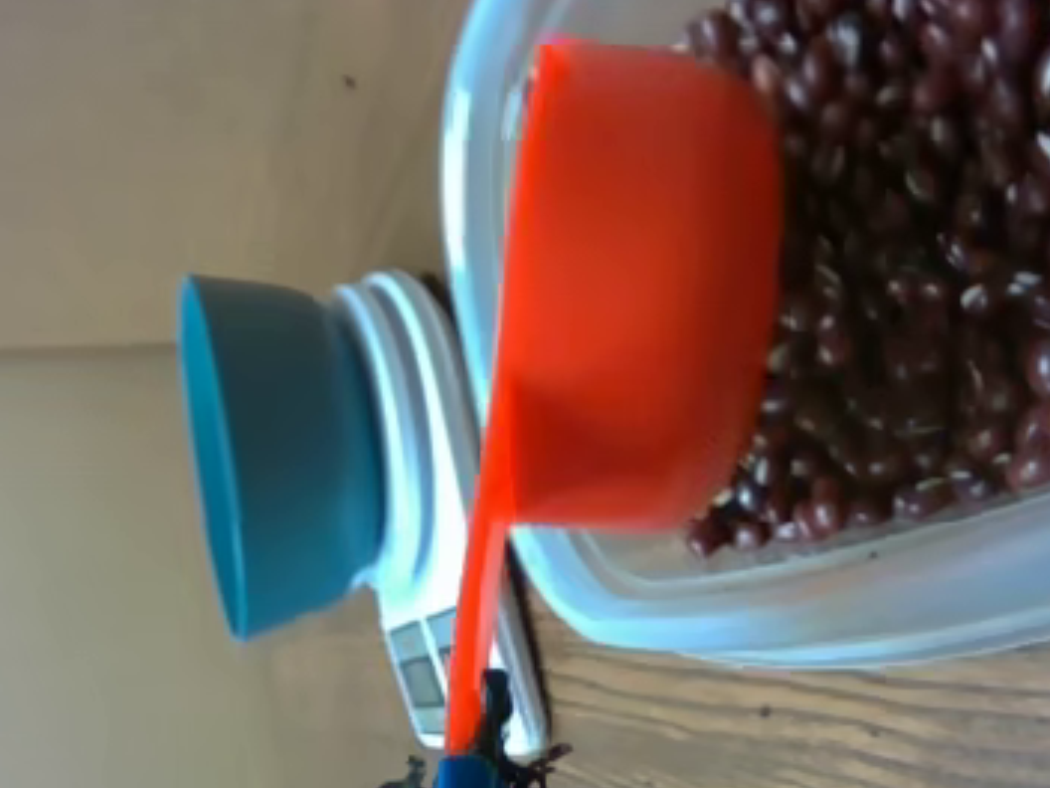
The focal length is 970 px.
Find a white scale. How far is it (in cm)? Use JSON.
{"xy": [428, 422], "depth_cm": 39.0}
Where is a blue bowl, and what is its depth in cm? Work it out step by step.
Pixel: (281, 413)
Edges: (261, 286), (311, 610)
Size in the image = √((311 − 261)² + (610 − 286)²) = 328 px
Real size ≈ 13.7 cm
Depth = focal length × real size ÷ size in the image = 970 × 13.7 ÷ 328 = 40.5 cm
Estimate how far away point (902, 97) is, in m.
0.133
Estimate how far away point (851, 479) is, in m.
0.145
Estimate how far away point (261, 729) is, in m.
1.181
